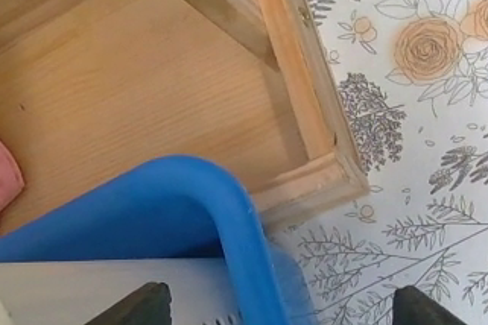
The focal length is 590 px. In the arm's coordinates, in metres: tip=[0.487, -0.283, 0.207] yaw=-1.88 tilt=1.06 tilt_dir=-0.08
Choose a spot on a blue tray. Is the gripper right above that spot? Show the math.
Blue tray: at (178, 205)
Spot straight below the gripper: (414, 300)
Gap right in the image ~ -0.081 m
Gap up in the image ~ 0.040 m
Image right, in the arm's axes = (cos(yaw), sin(yaw)) = (cos(-1.88), sin(-1.88)) = (-0.304, -0.953)
Image up, in the arm's axes = (-sin(yaw), cos(yaw)) = (0.953, -0.304)
Move = gap right * image right + gap up * image up = -0.081 * (-0.304, -0.953) + 0.040 * (0.953, -0.304) = (0.063, 0.065) m
Goal = tip + move = (0.487, -0.283) + (0.063, 0.065) = (0.550, -0.218) m
Distance to move = sqrt(0.063**2 + 0.065**2) = 0.091 m
Lined up (within 0.02 m)? 0.091 >= 0.02, so no
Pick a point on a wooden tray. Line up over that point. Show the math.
Wooden tray: at (98, 73)
Spot straight below the gripper: (414, 300)
Gap right in the image ~ -0.227 m
Gap up in the image ~ 0.166 m
Image right, in the arm's axes = (cos(yaw), sin(yaw)) = (cos(-1.88), sin(-1.88)) = (-0.304, -0.953)
Image up, in the arm's axes = (-sin(yaw), cos(yaw)) = (0.953, -0.304)
Move = gap right * image right + gap up * image up = -0.227 * (-0.304, -0.953) + 0.166 * (0.953, -0.304) = (0.227, 0.166) m
Goal = tip + move = (0.487, -0.283) + (0.227, 0.166) = (0.714, -0.117) m
Distance to move = sqrt(0.227**2 + 0.166**2) = 0.281 m
Already lined up (within 0.02 m)? 0.281 >= 0.02, so no
